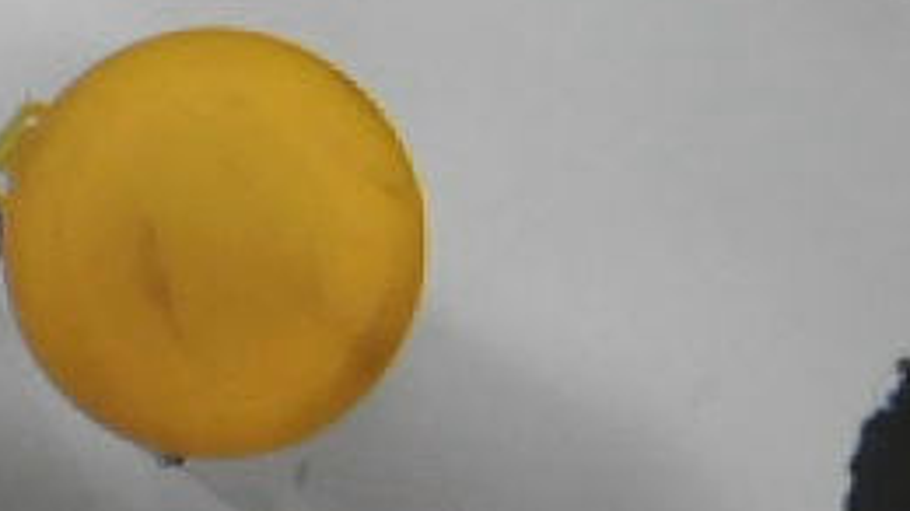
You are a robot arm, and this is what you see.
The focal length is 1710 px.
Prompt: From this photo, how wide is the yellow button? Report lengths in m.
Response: About 0.039 m.

